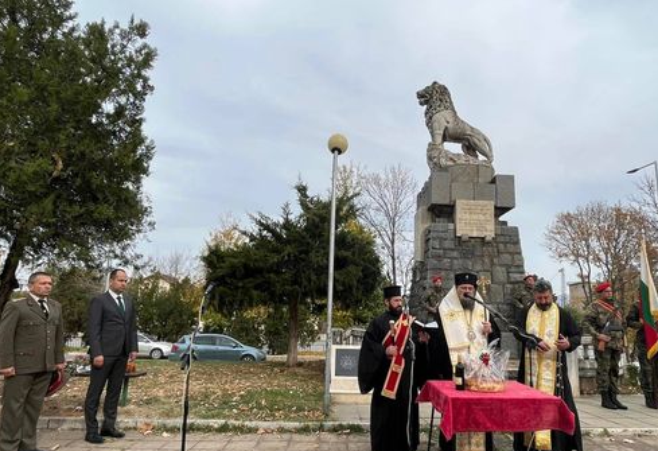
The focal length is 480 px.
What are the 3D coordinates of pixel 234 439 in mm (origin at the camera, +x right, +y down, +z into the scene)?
(-1211, 2771, 6193)

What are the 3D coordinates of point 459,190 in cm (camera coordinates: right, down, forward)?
(321, -85, 1164)

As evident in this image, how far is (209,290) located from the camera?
3.78m

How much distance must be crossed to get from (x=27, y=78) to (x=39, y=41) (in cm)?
135

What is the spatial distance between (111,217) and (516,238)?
8.81 m

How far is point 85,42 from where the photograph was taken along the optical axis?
9442mm

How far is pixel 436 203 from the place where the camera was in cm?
1166

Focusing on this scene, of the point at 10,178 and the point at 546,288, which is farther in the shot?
the point at 10,178

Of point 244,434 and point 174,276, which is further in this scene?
point 174,276

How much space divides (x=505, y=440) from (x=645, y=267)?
4.69 m

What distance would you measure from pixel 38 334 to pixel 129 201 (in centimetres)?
434

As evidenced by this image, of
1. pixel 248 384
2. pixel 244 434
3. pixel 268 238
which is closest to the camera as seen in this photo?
pixel 244 434

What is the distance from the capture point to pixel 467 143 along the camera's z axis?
12.5 metres

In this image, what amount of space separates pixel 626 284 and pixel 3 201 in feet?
95.0

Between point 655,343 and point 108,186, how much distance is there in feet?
34.0

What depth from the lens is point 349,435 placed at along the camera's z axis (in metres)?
6.37

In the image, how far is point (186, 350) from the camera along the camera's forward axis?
12.2ft

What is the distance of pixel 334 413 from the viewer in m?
7.48

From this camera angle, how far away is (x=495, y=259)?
11.1 meters

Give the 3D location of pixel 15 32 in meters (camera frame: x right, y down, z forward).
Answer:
(-5.28, -3.24, 8.71)

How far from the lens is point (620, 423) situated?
6821mm

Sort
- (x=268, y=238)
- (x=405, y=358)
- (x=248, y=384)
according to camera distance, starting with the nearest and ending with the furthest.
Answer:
(x=405, y=358), (x=248, y=384), (x=268, y=238)

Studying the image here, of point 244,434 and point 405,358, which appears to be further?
point 244,434
